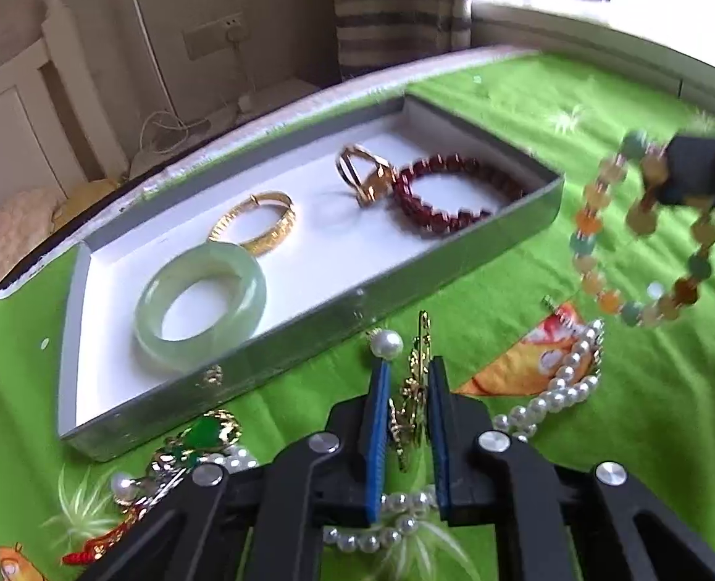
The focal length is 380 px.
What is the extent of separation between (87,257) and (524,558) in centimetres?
31.0

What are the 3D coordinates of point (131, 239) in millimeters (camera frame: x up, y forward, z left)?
(37, 255, 176)

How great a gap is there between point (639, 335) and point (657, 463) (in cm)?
6.4

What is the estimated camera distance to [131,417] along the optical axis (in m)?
0.140

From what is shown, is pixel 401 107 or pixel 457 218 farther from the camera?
pixel 401 107

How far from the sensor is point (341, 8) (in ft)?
2.250

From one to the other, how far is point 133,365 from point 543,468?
20.7 cm

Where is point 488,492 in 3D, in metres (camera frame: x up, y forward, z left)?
(-0.041, 0.066, -0.025)

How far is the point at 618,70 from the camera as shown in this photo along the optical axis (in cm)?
36.5

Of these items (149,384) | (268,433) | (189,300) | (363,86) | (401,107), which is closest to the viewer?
(268,433)

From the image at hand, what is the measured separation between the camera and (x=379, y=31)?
26.71 inches

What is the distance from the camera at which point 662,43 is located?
0.285 m

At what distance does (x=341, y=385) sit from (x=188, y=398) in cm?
6.9

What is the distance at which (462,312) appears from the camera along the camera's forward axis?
174 mm

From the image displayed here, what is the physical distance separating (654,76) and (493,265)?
0.426 metres

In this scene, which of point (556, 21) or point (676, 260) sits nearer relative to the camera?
point (676, 260)

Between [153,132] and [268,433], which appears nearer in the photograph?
[268,433]

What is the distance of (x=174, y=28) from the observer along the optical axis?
0.723 metres

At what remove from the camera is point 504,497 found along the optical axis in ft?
0.204

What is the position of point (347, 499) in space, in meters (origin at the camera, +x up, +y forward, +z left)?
(-0.042, 0.068, 0.003)

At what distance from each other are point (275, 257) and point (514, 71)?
375 mm

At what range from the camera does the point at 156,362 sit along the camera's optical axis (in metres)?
0.186

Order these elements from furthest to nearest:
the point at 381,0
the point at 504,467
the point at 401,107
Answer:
the point at 381,0 > the point at 401,107 > the point at 504,467
